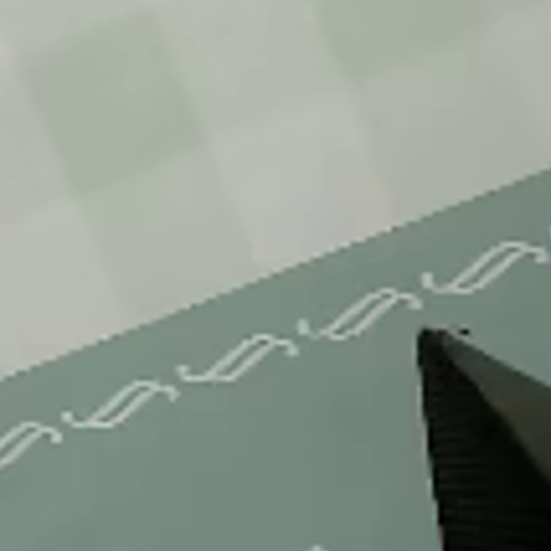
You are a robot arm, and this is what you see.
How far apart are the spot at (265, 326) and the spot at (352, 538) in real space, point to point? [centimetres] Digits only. 6
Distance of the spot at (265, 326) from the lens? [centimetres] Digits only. 34
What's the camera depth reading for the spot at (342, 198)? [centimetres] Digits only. 33
